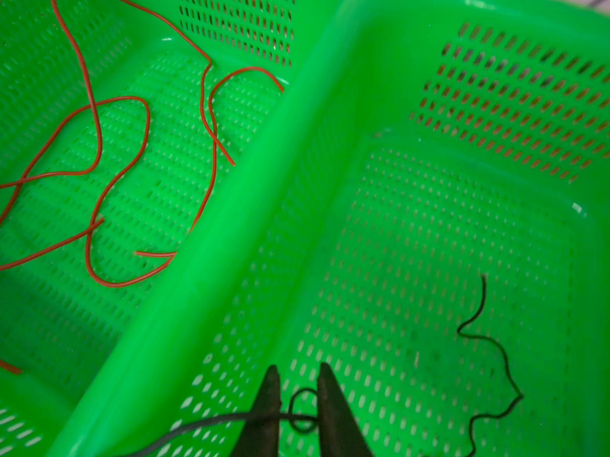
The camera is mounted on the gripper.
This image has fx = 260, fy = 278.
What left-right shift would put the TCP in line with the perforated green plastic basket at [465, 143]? Right 142 millimetres.
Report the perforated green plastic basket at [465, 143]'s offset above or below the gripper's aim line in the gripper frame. Up 52 millimetres.
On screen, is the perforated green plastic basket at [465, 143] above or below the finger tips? Above.
